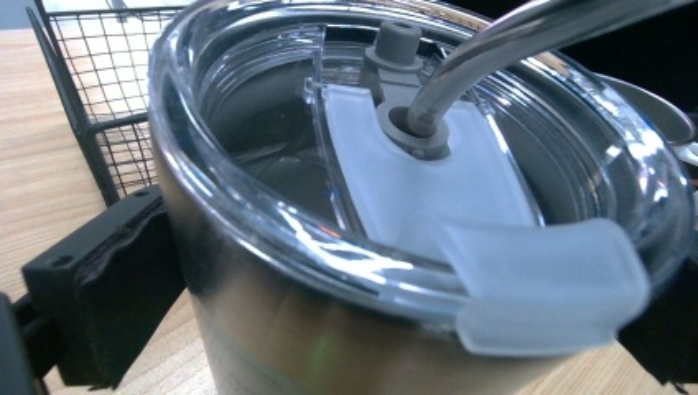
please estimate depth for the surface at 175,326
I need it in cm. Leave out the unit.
18.5
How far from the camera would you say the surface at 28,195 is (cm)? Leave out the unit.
22.7
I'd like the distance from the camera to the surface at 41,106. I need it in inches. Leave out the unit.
11.3
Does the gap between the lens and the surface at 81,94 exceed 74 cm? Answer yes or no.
no
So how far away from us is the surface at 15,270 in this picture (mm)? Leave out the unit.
192
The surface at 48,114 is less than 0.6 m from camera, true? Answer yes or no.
yes
